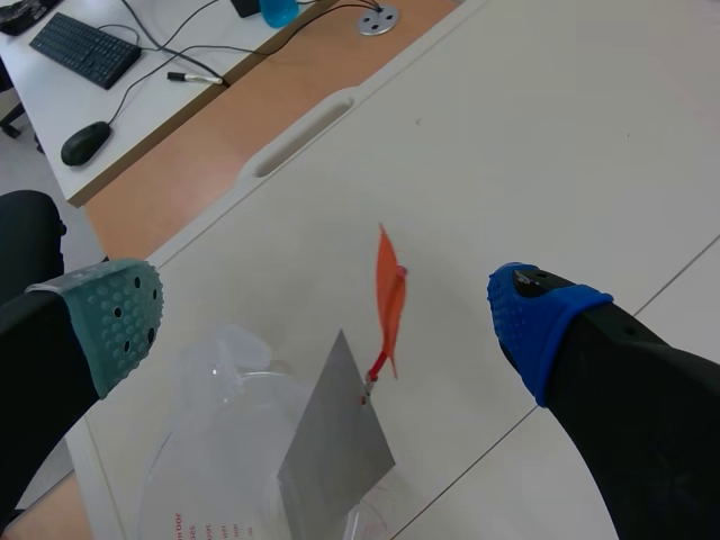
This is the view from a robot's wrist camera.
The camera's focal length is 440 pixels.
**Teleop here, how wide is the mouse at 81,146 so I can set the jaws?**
My estimate is 5.2 cm.

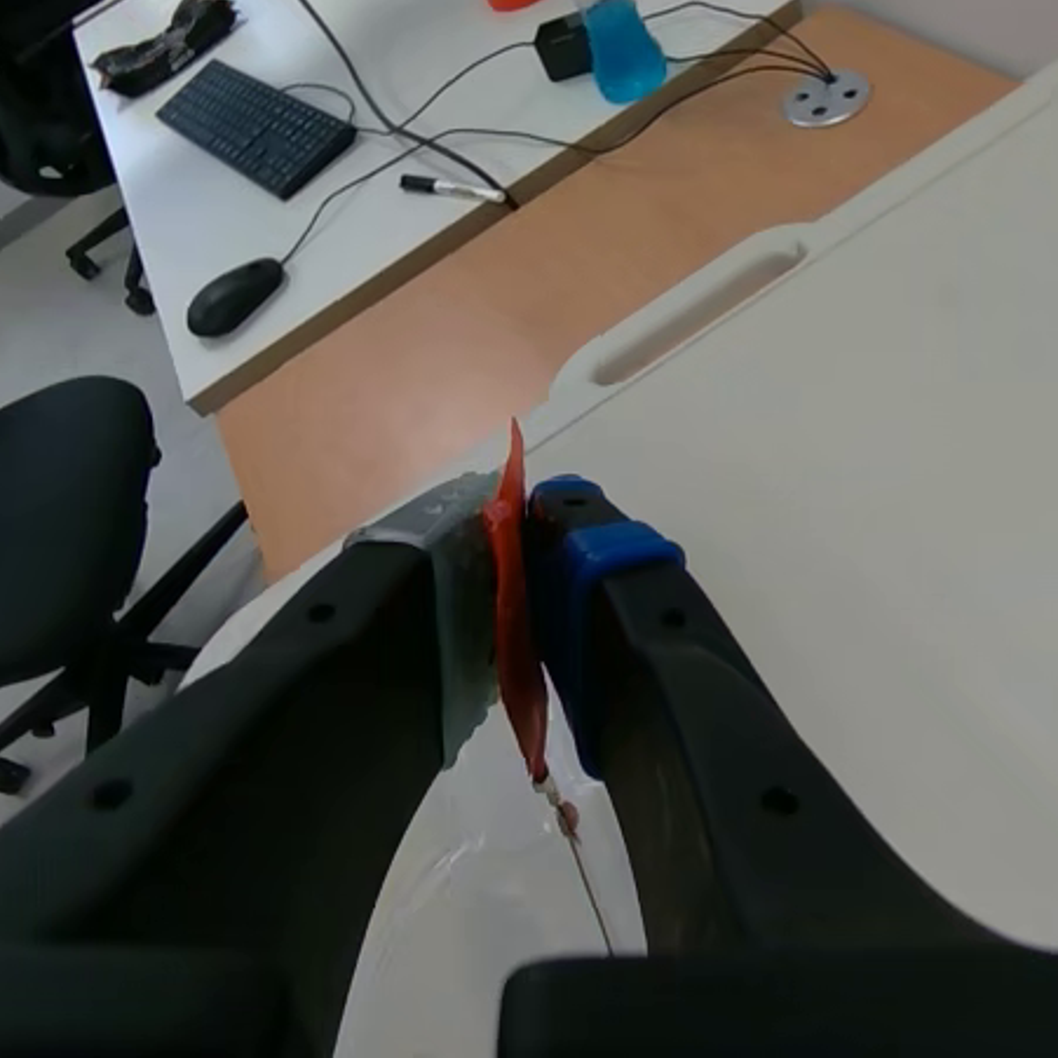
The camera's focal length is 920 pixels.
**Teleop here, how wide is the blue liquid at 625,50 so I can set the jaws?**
My estimate is 5.6 cm.

